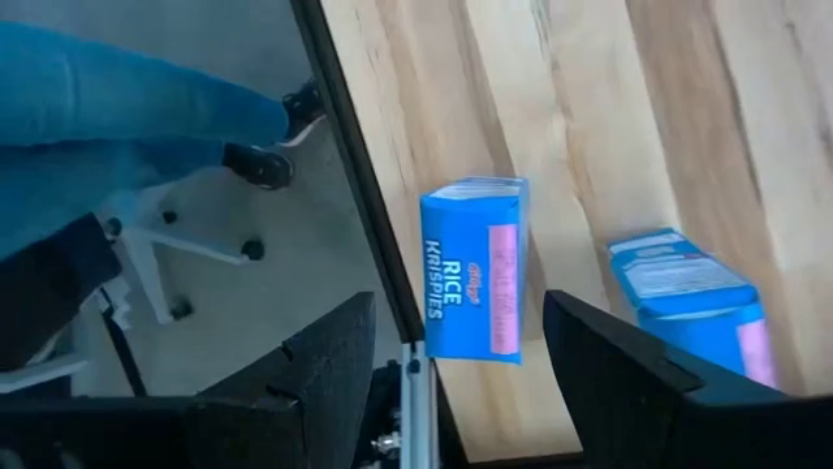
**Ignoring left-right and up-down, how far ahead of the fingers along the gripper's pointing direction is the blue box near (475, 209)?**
The blue box near (475, 209): 6.4 cm.

